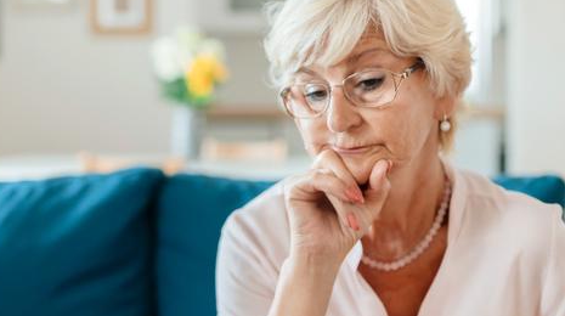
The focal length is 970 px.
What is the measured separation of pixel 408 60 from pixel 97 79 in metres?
4.44

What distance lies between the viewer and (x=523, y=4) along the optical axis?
519 cm

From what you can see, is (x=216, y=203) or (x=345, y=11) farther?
(x=216, y=203)

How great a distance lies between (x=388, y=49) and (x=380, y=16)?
44 mm

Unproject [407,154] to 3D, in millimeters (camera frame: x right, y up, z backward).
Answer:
(171, 4, -1333)

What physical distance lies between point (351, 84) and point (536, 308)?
16.1 inches

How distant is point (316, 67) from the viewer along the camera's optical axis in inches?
50.8

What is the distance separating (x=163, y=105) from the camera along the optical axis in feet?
18.2

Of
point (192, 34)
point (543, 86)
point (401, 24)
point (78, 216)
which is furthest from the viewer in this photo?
point (543, 86)

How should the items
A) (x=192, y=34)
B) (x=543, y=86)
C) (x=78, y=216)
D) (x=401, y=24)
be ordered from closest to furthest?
(x=401, y=24) → (x=78, y=216) → (x=192, y=34) → (x=543, y=86)

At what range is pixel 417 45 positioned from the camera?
128cm

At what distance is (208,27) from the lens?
21.3 feet

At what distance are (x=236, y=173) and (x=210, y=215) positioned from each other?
1.78m

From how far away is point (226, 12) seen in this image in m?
6.45

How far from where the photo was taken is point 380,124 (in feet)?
4.24

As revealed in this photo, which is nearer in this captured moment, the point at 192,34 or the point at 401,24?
the point at 401,24

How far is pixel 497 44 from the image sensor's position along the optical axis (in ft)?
22.0

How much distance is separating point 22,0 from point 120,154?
105 centimetres

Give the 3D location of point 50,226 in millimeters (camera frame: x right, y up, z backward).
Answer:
(-403, -119, -1669)

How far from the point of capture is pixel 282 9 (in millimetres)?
1351

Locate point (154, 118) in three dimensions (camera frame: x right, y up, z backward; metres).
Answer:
(-0.74, 0.23, -5.57)

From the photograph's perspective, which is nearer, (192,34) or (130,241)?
(130,241)

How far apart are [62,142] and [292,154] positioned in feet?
5.33
